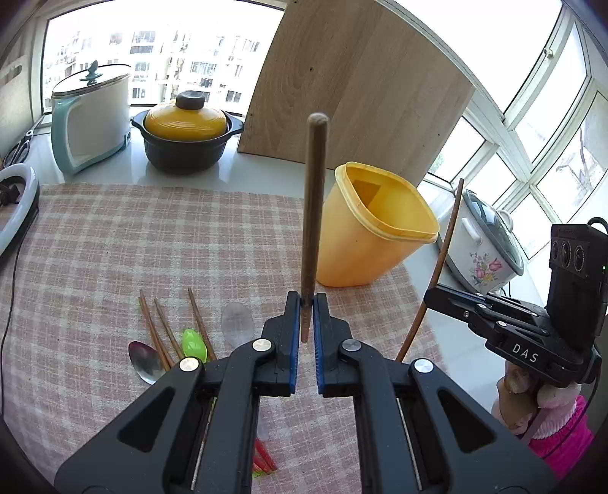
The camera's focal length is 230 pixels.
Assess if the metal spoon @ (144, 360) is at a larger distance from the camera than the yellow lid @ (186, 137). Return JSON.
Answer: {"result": false}
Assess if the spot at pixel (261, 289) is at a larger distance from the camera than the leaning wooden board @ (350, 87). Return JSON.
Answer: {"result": false}
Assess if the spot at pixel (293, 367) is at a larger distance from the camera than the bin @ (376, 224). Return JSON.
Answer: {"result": false}
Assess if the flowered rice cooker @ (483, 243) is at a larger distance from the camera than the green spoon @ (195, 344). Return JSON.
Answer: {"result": true}
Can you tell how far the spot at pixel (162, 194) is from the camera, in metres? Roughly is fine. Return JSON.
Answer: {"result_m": 0.30}
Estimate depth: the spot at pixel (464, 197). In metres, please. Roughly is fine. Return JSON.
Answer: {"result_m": 0.45}
